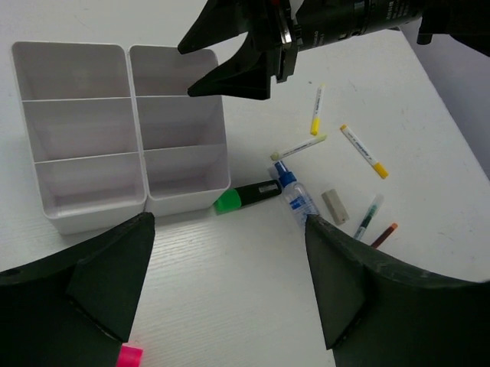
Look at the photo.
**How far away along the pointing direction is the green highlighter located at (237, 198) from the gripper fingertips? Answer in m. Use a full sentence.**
For the fingertips to be even with the green highlighter located at (237, 198), the arm must advance 0.165m.

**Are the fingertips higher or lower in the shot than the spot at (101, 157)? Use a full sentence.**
The fingertips are lower in the shot.

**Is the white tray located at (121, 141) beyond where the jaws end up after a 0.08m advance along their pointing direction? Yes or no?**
yes

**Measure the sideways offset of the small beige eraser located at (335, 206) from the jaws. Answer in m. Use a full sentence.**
The side-to-side move that centers the gripper on the small beige eraser located at (335, 206) is 0.156m right.

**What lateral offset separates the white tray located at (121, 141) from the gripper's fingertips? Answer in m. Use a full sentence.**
Measured sideways from the fingers, the position of the white tray located at (121, 141) is 0.140m left.

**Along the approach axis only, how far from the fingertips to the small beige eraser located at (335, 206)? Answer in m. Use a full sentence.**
Along the tool axis, the small beige eraser located at (335, 206) sits beyond the tool tip by 0.194m.

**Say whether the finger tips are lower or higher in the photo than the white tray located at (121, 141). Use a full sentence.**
In the photo, the finger tips appear lower than the white tray located at (121, 141).

